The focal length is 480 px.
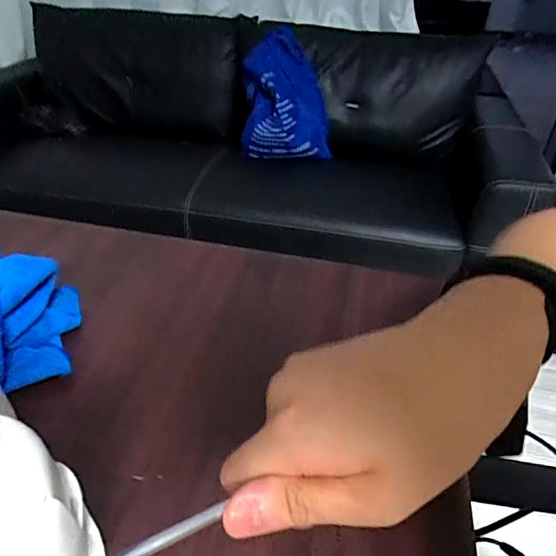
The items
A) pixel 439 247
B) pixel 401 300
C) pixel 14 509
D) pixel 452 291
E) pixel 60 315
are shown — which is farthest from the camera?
pixel 439 247

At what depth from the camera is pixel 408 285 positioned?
523 mm

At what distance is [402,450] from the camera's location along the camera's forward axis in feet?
0.550

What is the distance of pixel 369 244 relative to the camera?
1.334 metres

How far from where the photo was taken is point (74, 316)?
454 mm

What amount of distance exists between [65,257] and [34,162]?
40.03 inches

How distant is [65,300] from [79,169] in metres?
1.011

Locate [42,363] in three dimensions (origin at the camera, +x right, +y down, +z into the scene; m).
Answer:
(-0.195, 0.071, 0.396)

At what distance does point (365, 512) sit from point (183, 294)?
15.90 inches

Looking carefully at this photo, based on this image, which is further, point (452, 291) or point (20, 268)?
point (20, 268)

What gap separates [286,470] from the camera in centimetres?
17.1

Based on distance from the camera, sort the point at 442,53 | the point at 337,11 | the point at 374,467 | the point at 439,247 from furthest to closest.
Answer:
the point at 442,53 → the point at 337,11 → the point at 439,247 → the point at 374,467

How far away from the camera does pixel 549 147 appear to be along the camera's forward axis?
91.52 inches

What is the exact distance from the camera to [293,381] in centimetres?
18.4

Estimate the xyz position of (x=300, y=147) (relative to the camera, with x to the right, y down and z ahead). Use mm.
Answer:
(71, -410, 1497)

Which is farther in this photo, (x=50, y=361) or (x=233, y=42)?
(x=233, y=42)

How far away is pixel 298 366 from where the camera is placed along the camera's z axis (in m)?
0.190

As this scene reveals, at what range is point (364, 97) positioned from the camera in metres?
1.747

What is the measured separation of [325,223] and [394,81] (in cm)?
66.9

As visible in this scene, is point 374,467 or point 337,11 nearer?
point 374,467

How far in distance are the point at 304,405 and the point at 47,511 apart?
8.7cm

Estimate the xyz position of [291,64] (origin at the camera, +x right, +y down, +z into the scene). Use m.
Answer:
(0.039, -0.619, 1.378)

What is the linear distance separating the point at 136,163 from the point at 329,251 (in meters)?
0.595
